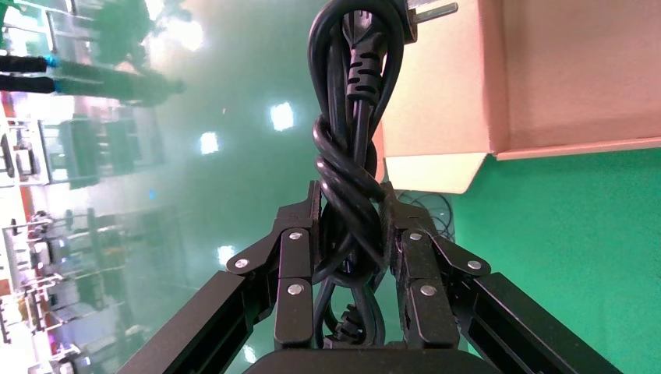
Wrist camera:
Q1. What's the range from the camera to the point at 571,203? Spell it out.
A1. thirty-five centimetres

Q2. How far is the point at 413,248 away from the point at 580,287? Spell it out.
A2. thirty-five centimetres

Q3. How far is the point at 519,229 away from the point at 623,290? Spell it out.
A3. eleven centimetres

Q4. How far is the point at 638,356 from the point at 571,203? Spell it out.
A4. sixteen centimetres

Q5. What's the camera's distance to the point at 638,356? Spell it out.
A5. thirty-four centimetres

Q6. I want to know how far the point at 413,248 is from the camera. Spell it out.
A6. eleven centimetres

